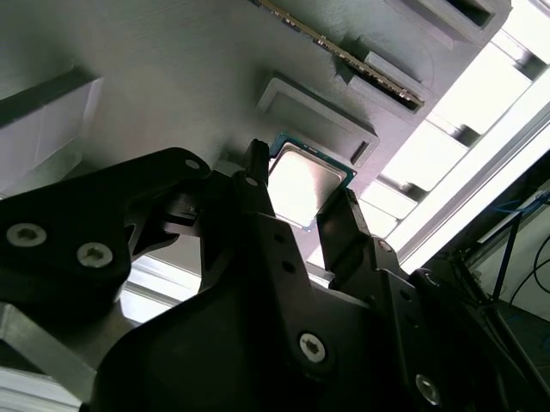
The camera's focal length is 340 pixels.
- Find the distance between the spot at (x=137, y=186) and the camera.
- about 9.1 cm
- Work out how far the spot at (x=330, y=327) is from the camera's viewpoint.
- about 7.0 cm
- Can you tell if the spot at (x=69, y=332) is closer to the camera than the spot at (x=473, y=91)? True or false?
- true
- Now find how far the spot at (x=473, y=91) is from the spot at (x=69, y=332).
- about 18.6 cm
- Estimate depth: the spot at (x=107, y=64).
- about 15.2 cm
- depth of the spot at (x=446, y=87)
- about 15.7 cm
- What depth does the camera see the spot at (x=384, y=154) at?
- about 17.4 cm
